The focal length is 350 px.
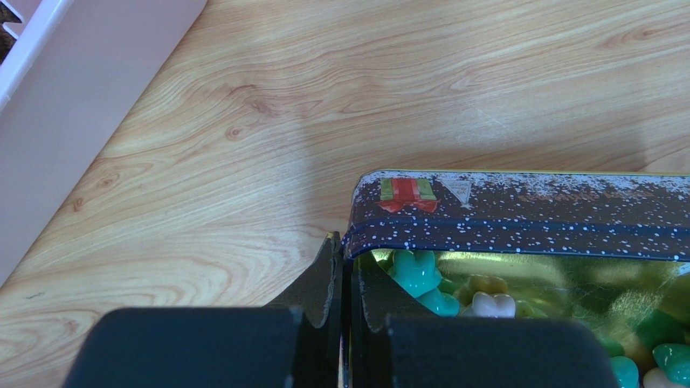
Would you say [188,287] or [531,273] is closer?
[531,273]

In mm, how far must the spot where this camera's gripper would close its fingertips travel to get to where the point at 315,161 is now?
52

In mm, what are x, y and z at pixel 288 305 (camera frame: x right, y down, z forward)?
(-13, 23, 74)

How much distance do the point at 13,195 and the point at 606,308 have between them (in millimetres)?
272

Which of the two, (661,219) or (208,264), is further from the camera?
(208,264)

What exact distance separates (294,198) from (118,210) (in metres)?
0.097

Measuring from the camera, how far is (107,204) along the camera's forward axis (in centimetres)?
18.8

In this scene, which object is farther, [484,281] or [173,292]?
[173,292]

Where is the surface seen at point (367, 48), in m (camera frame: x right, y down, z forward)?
(0.008, -0.071, 0.167)

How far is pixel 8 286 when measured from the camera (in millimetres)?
202

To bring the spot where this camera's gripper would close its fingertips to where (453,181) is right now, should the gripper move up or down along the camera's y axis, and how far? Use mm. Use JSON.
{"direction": "up", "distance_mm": 25}

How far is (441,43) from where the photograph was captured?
16.6 centimetres

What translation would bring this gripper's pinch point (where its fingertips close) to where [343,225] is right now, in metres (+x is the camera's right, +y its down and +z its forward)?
(-0.003, -0.004, 0.041)

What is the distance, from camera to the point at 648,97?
0.564 feet

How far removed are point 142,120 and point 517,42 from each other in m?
0.189

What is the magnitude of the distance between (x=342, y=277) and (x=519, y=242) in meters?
0.049

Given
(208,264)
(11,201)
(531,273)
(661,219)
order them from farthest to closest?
1. (208,264)
2. (531,273)
3. (11,201)
4. (661,219)

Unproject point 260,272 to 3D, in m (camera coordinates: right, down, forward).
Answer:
(-0.051, 0.043, 0.198)

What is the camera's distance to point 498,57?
16.8 cm

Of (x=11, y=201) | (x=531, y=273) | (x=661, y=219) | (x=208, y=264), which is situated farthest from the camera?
(x=208, y=264)

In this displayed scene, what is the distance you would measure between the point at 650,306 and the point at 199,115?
0.248 meters

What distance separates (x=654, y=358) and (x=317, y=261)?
0.198 metres

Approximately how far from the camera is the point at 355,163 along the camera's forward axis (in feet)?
0.596

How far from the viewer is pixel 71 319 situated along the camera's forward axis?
0.681ft

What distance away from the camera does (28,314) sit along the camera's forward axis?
0.679ft

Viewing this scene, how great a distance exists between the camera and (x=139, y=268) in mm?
198

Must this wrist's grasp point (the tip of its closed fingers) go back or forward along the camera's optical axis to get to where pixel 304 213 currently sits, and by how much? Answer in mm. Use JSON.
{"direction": "forward", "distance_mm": 40}
